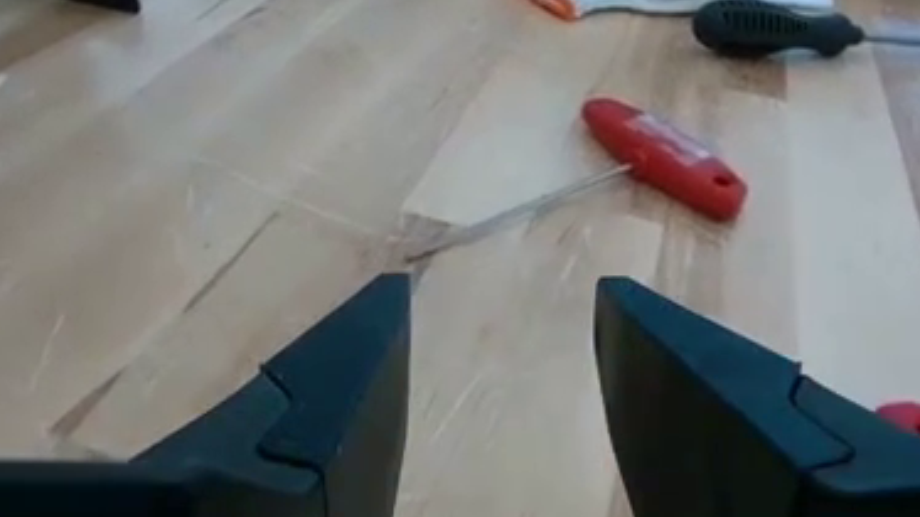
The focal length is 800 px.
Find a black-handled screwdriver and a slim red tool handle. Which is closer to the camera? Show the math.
Black-handled screwdriver: pixel (749, 30), depth ~ 39.7 cm
Slim red tool handle: pixel (672, 163), depth ~ 29.5 cm
Depths: 29.5 < 39.7
Closer to the camera: slim red tool handle
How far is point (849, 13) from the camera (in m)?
0.472
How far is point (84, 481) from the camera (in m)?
0.035
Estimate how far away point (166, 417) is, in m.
0.200
